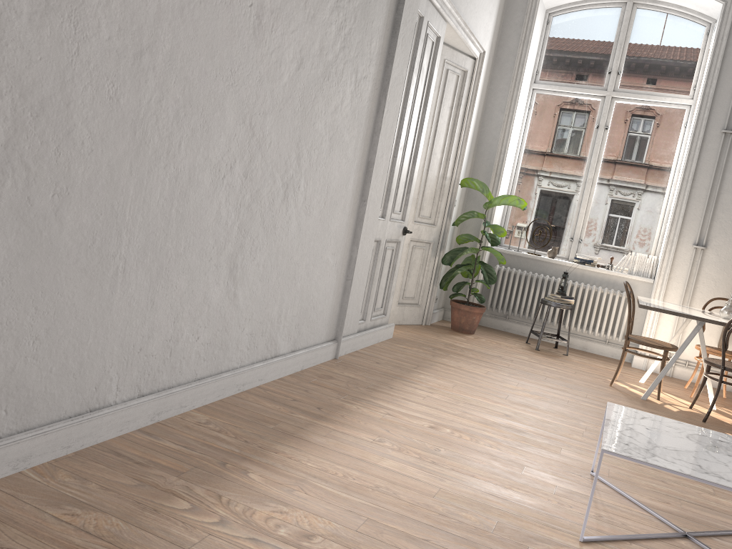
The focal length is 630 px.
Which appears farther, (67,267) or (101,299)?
(101,299)

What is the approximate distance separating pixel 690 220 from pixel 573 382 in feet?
7.76

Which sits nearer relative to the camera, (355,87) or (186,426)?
(186,426)

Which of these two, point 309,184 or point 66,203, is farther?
point 309,184

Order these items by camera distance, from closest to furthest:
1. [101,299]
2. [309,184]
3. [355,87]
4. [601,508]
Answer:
[101,299] < [601,508] < [309,184] < [355,87]

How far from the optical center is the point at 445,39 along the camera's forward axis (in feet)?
19.8

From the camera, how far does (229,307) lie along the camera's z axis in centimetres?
331

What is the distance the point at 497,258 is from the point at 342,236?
2.90 metres

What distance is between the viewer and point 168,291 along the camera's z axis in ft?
9.28

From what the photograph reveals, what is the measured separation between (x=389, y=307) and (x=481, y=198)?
219cm

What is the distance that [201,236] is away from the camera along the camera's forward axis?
9.71 ft

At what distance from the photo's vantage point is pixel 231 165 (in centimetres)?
305

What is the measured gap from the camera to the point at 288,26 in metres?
3.24

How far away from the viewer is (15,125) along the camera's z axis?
1980mm

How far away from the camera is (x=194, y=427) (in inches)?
115

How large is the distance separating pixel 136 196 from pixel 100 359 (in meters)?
0.66

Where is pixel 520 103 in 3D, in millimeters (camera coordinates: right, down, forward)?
(1733, -1987, 7130)

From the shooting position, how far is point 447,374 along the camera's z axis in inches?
191

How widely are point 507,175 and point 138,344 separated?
5564 millimetres

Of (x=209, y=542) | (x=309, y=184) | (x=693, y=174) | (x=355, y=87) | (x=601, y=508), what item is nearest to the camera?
(x=209, y=542)

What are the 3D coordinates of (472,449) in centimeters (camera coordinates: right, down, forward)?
(56, 89, 334)

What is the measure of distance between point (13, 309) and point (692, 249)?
20.5 feet

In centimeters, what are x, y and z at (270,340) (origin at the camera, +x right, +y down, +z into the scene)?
(-57, 36, 379)
